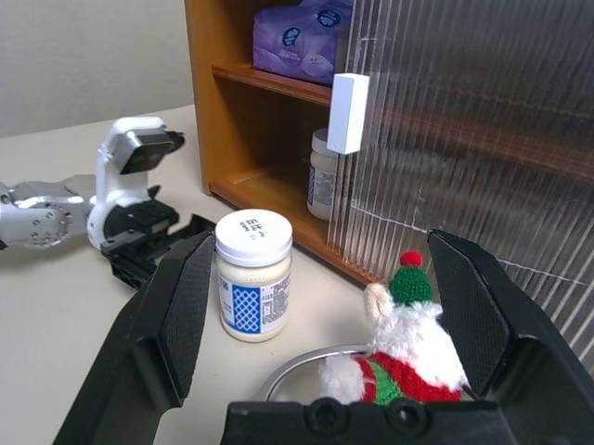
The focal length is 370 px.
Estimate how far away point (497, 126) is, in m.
0.21
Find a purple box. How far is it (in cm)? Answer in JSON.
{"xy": [298, 36], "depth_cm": 33.4}
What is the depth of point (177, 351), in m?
0.07
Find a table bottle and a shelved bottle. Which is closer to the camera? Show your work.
Table bottle: pixel (252, 273), depth ≈ 24.5 cm
Shelved bottle: pixel (321, 176), depth ≈ 36.0 cm
Compare the depths: 24.5 < 36.0
Closer to the camera: table bottle
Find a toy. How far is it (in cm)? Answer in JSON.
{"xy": [408, 343], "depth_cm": 18.6}
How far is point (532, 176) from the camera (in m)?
0.21
